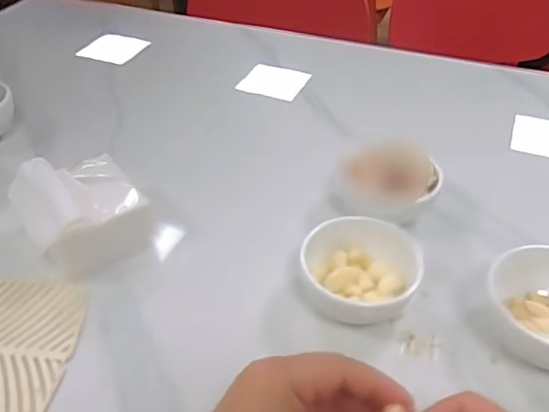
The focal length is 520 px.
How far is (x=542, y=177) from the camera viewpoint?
602 mm

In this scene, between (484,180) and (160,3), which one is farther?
(160,3)

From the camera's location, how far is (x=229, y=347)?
393 mm

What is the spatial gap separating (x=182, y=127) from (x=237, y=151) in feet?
0.27

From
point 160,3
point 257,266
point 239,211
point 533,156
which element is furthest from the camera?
point 160,3

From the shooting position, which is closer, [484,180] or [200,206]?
[200,206]

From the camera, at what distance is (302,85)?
0.68m

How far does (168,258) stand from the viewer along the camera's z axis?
46.0 cm

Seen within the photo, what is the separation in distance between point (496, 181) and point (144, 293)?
419 mm

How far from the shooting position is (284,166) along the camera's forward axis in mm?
597

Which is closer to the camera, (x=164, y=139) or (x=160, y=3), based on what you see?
(x=164, y=139)

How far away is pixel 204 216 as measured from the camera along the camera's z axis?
0.52 metres

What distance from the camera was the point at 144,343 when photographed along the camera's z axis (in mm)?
399

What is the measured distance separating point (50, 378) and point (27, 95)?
45.7 cm

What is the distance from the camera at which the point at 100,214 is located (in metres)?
0.43

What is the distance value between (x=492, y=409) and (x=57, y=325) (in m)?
0.32

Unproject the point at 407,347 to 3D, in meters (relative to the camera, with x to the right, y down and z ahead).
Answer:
(0.098, 0.105, 0.386)

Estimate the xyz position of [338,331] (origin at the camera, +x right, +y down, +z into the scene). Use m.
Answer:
(0.049, 0.097, 0.402)

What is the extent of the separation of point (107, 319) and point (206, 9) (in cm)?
73.3

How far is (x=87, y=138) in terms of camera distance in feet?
2.02

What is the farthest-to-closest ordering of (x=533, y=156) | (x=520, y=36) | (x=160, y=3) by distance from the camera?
(x=160, y=3), (x=520, y=36), (x=533, y=156)

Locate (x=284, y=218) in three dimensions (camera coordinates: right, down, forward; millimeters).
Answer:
(10, 13, 518)

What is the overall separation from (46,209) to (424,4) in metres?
1.07
